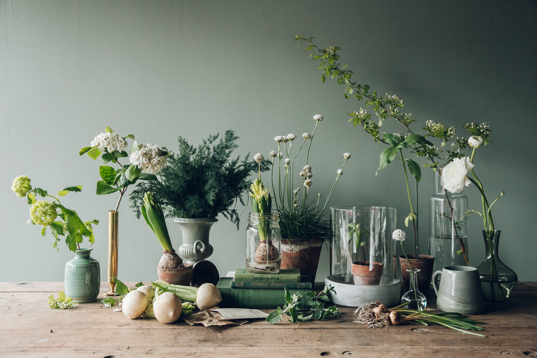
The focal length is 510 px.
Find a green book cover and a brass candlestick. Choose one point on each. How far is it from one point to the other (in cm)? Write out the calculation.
Green book cover: at (251, 295), depth ≈ 108.6 cm
Brass candlestick: at (113, 251), depth ≈ 120.4 cm
Offset in the image plane ≈ 34.4 cm
Depth offset = 120.4 − 108.6 = 11.8 cm
Straight-line distance = √(offset in the image plane² + depth offset²) = √(34.4² + 11.8²) = 36.4 cm
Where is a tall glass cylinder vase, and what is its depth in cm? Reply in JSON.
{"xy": [447, 227], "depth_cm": 124.8}
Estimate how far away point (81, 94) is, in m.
1.45
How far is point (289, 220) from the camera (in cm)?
125.3
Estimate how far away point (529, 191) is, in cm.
142.9
